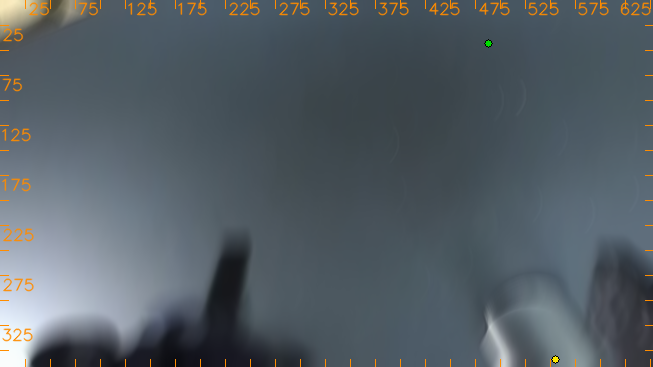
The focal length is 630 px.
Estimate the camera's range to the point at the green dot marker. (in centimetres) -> About 55.7 cm
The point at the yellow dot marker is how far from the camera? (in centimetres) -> About 58.3 cm
